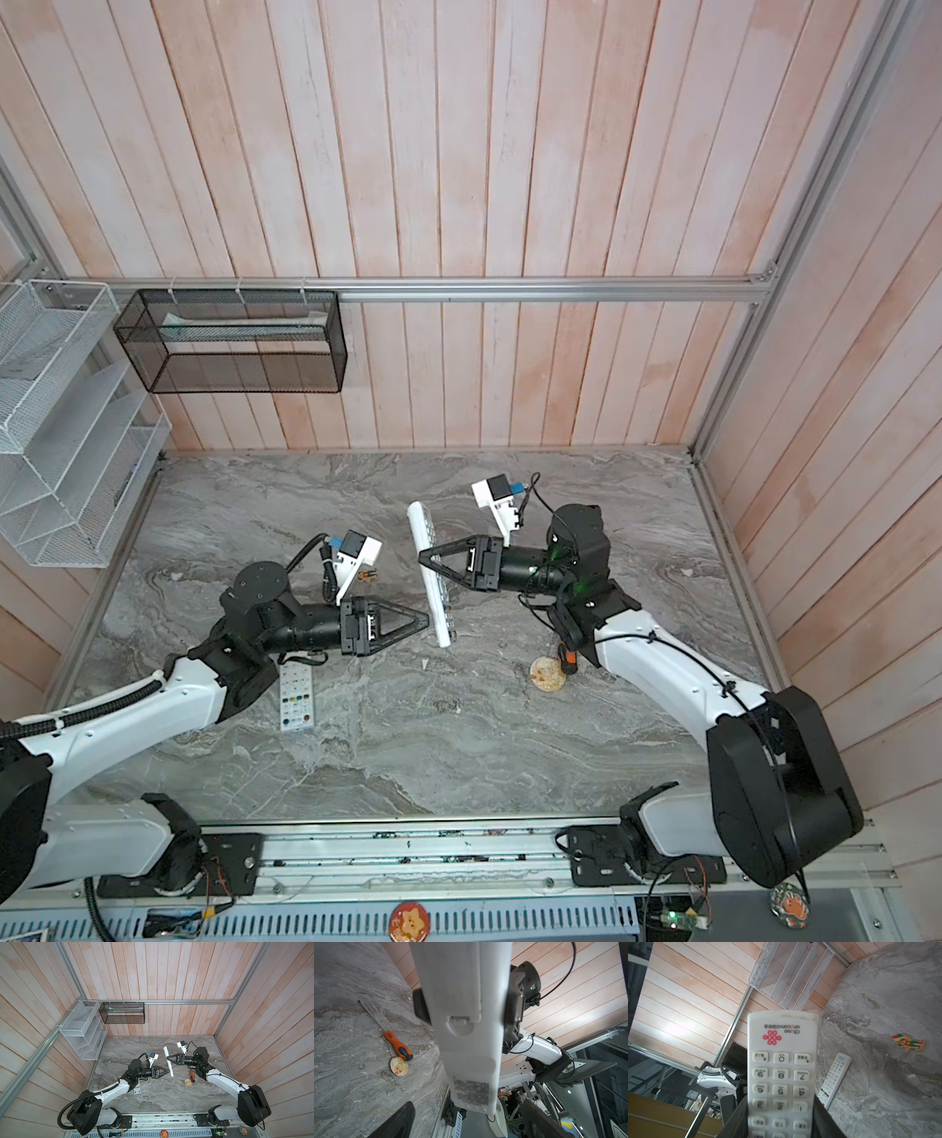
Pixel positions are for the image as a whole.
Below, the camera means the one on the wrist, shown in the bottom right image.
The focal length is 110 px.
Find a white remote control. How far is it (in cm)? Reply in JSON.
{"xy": [780, 1044], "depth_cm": 7.4}
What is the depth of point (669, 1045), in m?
0.68
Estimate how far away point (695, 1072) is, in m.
0.73
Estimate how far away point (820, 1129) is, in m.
0.07
